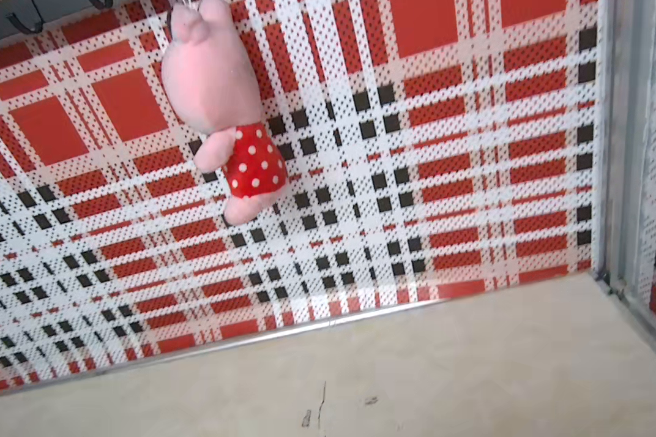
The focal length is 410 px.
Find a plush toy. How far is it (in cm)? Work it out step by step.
Position in the image: (207, 75)
Opposite edges: (186, 123), (259, 94)
Size in the image = √((259 - 186)² + (123 - 94)²) = 79 px
Physical size ≈ 7.7 cm
Depth = focal length · physical size / size in the image = 410 · 7.7 / 79 = 40.0 cm
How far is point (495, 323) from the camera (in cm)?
54.9
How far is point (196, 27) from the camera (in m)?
0.380
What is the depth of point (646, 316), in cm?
49.4
